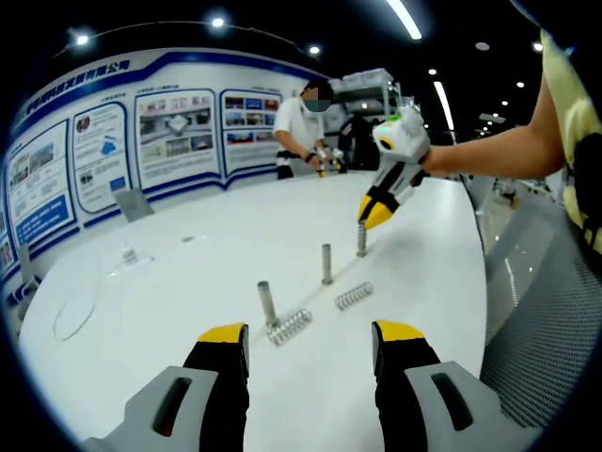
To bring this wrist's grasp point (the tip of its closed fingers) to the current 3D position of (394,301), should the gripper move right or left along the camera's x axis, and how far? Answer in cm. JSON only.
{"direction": "right", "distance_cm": 10.8}

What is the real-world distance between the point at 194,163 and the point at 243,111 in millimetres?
902

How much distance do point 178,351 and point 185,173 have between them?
2.175 m

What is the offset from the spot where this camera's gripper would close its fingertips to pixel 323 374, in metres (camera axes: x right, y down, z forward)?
(0.012, 0.070, 0.030)

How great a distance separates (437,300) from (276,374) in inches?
8.39

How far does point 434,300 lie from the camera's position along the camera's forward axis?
210 mm

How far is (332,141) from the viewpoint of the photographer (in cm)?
269.6

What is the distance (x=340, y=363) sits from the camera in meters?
0.155

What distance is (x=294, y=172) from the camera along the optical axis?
1.556m

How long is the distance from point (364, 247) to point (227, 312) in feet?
0.781

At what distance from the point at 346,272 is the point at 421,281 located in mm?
118

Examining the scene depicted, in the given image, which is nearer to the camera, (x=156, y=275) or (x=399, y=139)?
(x=399, y=139)

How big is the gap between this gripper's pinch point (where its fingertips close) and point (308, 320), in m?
0.103

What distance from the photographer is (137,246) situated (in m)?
0.431

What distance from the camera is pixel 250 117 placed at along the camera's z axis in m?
2.191

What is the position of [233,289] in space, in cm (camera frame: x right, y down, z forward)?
(-10.6, 8.5, 27.0)

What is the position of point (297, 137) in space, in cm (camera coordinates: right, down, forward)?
(-6.6, -71.6, 140.8)

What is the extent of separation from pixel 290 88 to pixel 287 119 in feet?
5.835

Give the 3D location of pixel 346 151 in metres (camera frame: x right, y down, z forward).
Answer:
(0.542, -1.081, 2.494)

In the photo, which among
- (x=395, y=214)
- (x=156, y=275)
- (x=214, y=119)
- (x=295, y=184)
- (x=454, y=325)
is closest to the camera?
(x=454, y=325)

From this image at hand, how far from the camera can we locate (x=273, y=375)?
145mm

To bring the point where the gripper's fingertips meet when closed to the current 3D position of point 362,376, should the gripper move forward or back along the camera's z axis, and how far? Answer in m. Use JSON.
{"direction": "forward", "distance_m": 0.023}

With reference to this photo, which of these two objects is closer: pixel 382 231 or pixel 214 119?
pixel 382 231

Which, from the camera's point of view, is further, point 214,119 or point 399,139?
point 214,119

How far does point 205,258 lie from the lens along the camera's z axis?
0.358 meters

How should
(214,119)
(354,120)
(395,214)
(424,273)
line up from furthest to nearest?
(354,120), (214,119), (395,214), (424,273)

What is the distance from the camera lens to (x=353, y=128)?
2.323 meters
